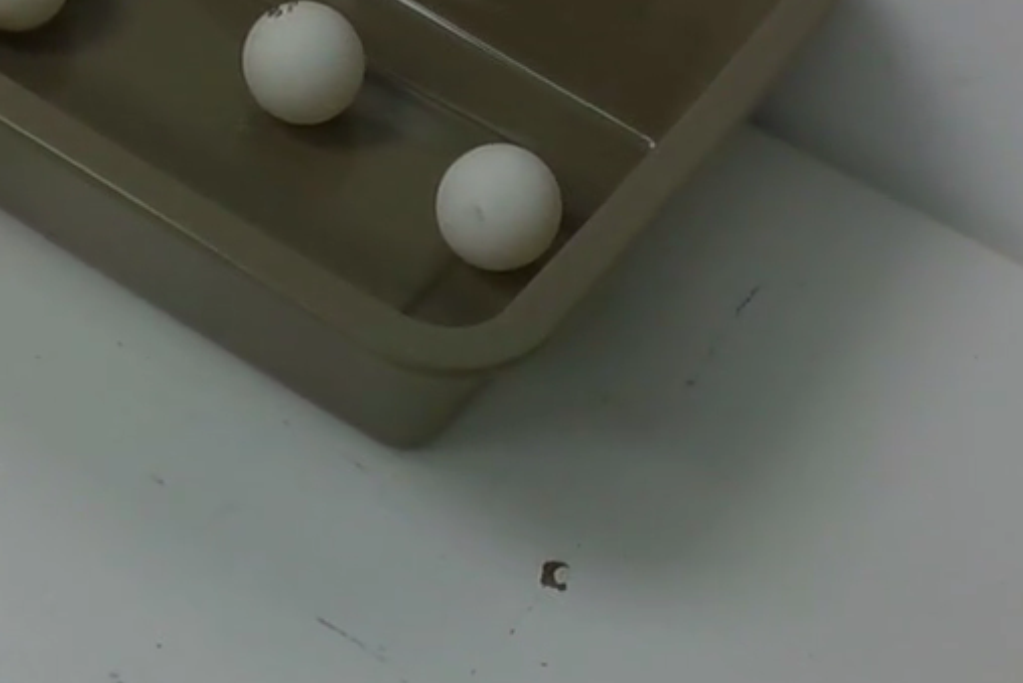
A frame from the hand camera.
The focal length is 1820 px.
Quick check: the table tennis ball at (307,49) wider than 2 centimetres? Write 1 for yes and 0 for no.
1
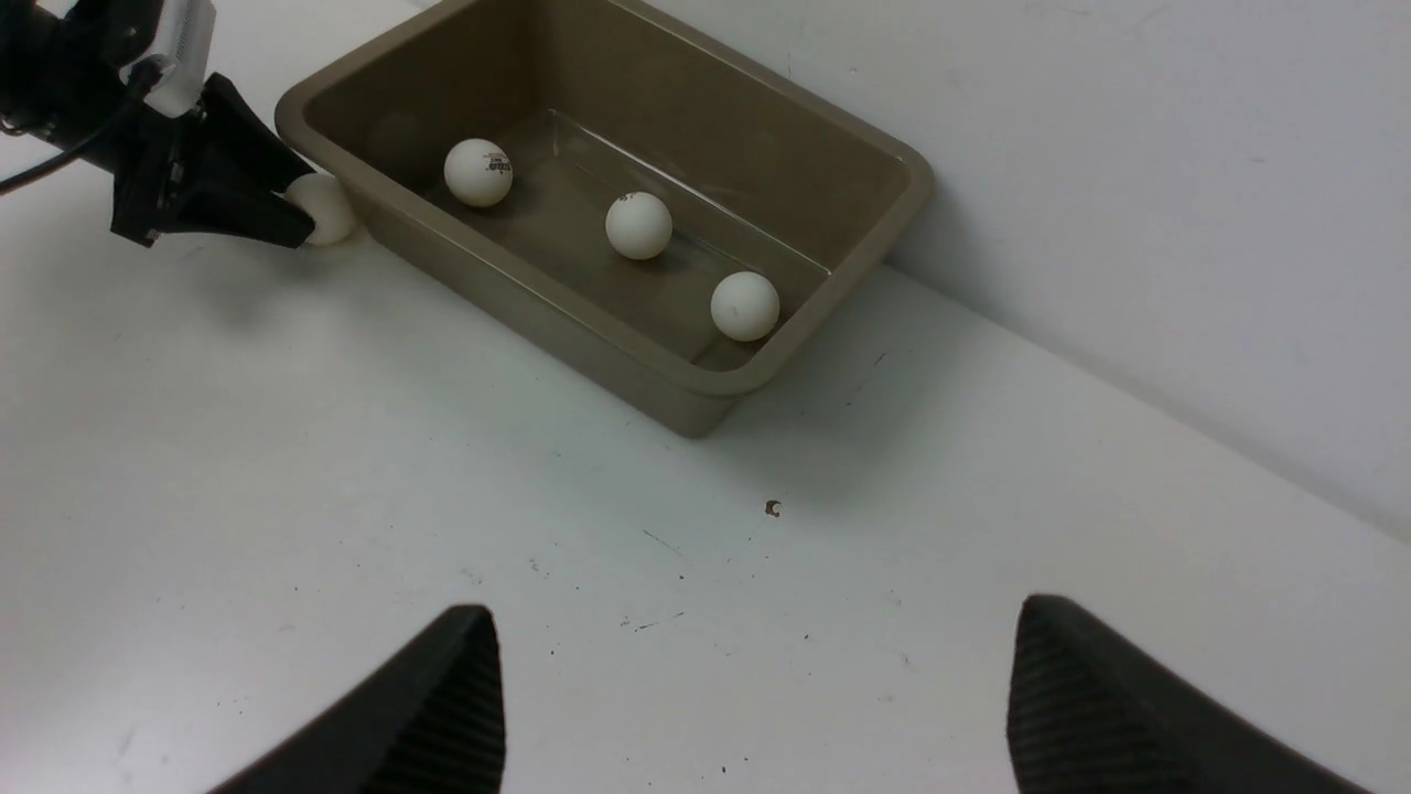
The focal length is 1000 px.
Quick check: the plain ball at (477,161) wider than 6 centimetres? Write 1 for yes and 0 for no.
0
